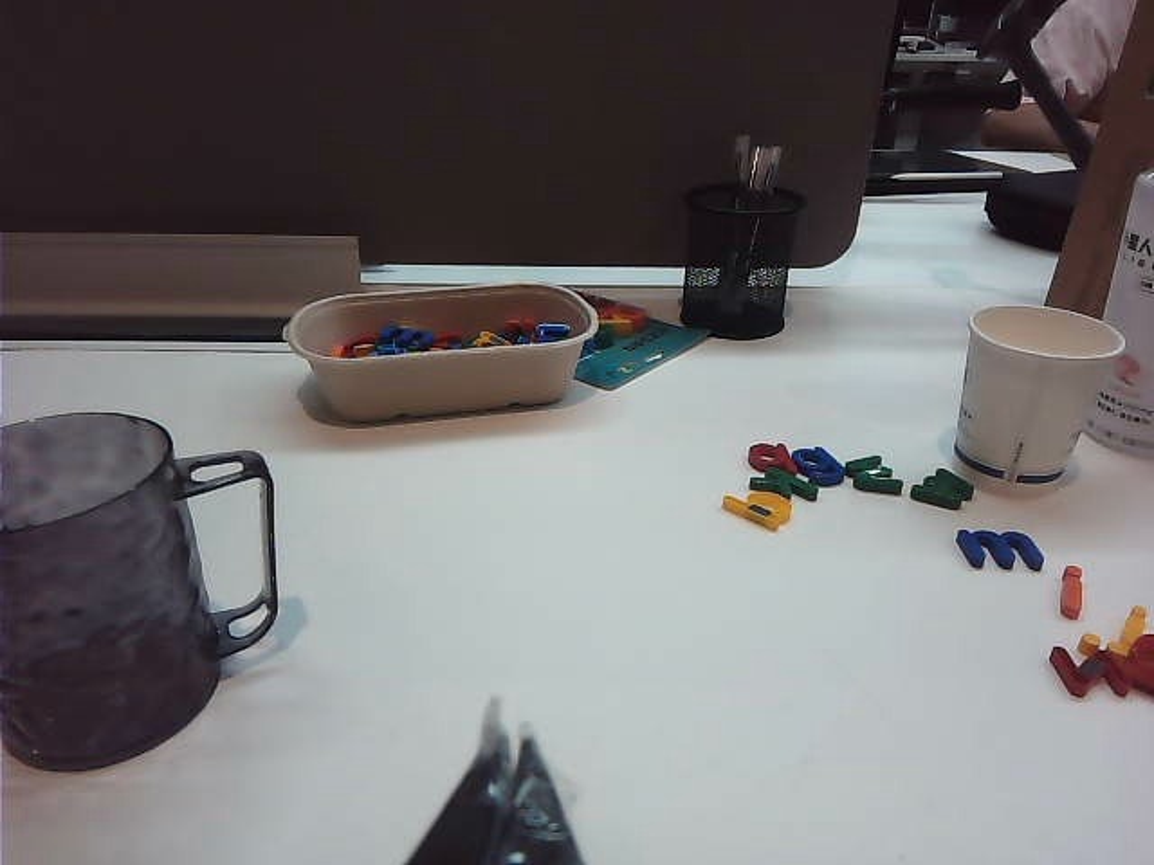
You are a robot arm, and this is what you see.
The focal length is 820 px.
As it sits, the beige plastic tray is 4.4 centimetres tall.
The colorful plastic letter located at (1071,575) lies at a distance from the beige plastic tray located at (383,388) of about 36.3 centimetres.
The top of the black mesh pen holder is 9.3 centimetres above the table.
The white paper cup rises 8.3 centimetres from the table.
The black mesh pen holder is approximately 7.4 centimetres in width.
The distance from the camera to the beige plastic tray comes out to 47.6 centimetres.
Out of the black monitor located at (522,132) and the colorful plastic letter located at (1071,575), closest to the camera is the colorful plastic letter.
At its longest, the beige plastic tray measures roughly 16.3 centimetres.
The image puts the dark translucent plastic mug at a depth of 25.8 centimetres.
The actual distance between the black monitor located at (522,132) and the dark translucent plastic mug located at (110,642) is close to 50.9 centimetres.
